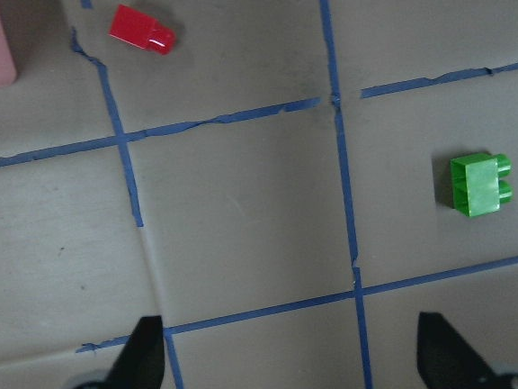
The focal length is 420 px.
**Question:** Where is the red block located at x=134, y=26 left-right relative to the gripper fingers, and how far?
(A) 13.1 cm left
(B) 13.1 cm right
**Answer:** A

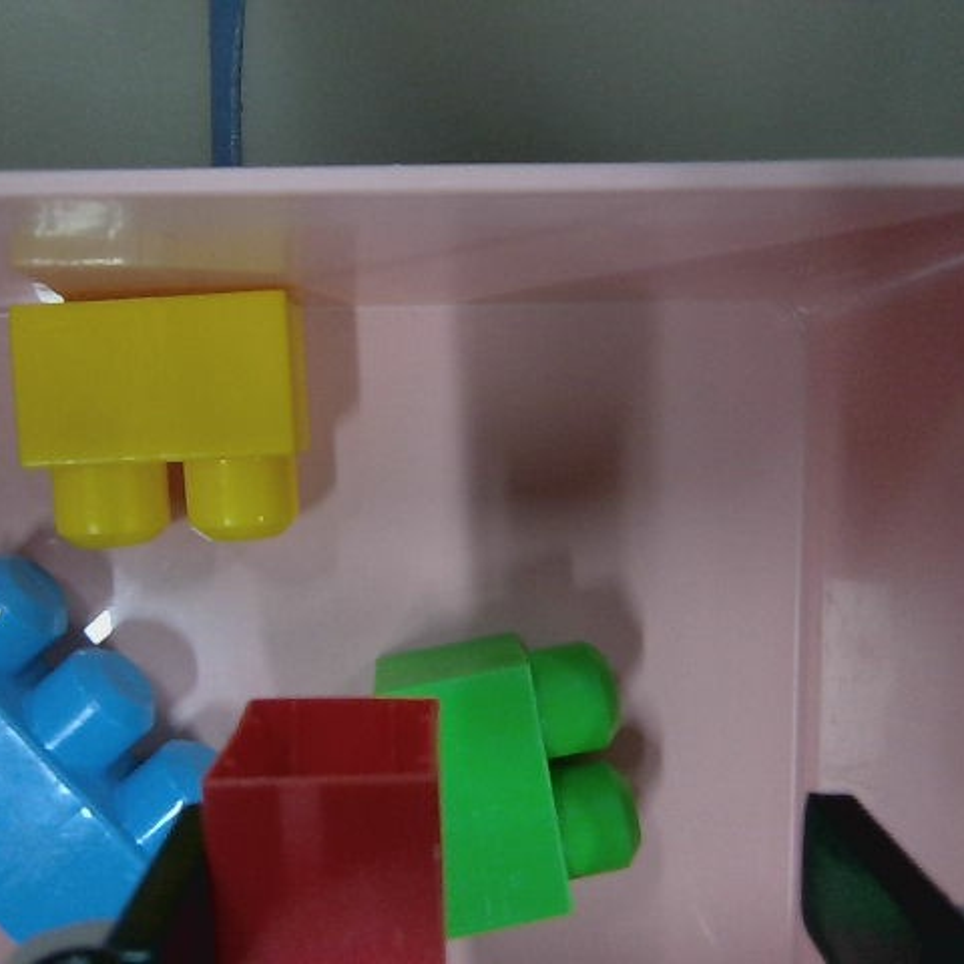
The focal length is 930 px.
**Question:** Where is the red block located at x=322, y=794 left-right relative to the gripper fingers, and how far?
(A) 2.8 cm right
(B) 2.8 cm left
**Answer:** B

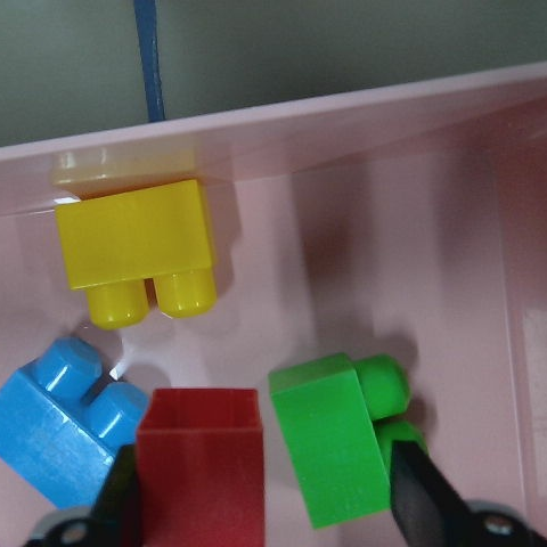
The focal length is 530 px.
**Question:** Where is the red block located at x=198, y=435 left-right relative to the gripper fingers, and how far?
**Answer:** 2.0 cm left

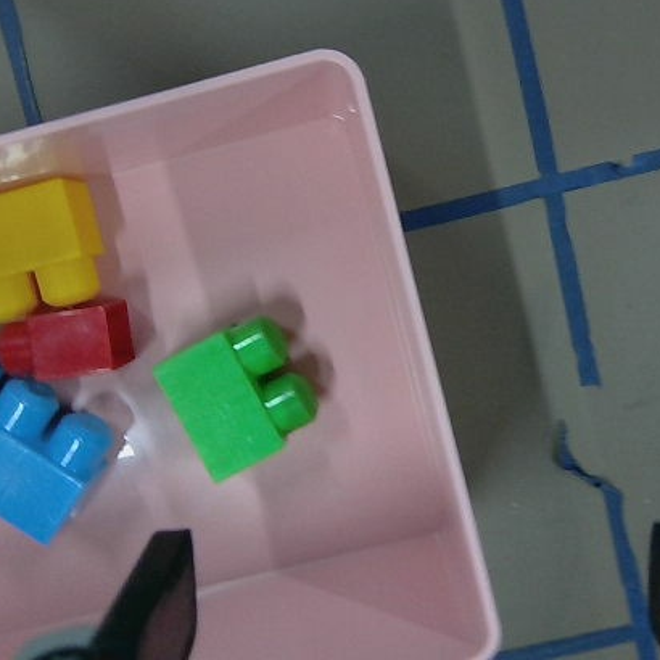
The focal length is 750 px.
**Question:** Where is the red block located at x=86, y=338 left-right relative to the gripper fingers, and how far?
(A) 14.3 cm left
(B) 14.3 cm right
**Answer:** A

